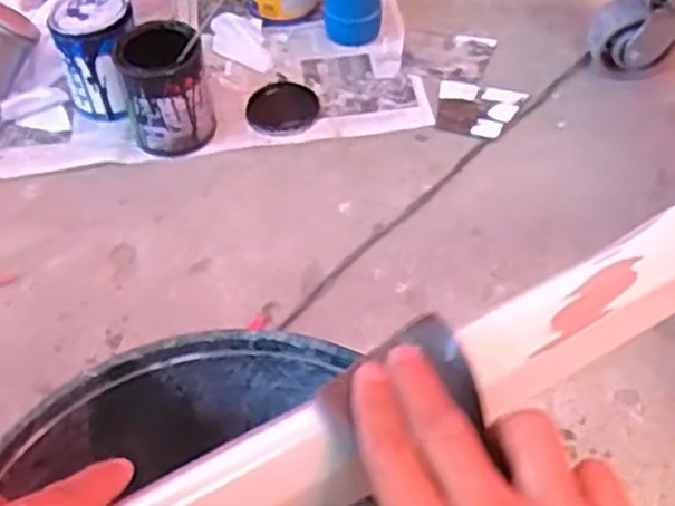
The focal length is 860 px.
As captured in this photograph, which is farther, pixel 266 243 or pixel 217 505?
pixel 266 243

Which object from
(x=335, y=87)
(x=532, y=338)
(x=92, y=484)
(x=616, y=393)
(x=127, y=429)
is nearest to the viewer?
(x=92, y=484)

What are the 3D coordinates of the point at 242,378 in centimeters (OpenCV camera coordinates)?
(-5.9, 7.8, 52.9)

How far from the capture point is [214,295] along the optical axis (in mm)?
918

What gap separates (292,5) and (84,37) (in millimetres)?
314

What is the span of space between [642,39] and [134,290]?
0.67m

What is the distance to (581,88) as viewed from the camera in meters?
1.09

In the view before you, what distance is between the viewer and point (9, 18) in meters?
1.09

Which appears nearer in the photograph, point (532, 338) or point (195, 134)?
point (532, 338)

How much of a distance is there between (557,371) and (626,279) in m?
0.06

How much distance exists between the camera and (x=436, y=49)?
3.849 feet

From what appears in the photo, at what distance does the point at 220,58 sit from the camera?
1175 millimetres

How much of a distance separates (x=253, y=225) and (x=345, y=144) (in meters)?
0.17

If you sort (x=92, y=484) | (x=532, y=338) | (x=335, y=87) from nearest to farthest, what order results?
(x=92, y=484), (x=532, y=338), (x=335, y=87)

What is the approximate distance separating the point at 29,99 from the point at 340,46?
0.43 metres

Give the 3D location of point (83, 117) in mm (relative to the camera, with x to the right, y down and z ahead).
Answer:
(-335, -179, 1114)

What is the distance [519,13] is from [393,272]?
503 mm

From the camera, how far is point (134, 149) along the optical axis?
1074 mm

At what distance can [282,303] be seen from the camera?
91.3 cm

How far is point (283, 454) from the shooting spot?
0.33 m

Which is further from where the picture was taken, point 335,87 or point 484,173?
point 335,87

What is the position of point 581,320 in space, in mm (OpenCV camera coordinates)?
(115, 32, 410)

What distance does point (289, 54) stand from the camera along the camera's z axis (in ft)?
3.88
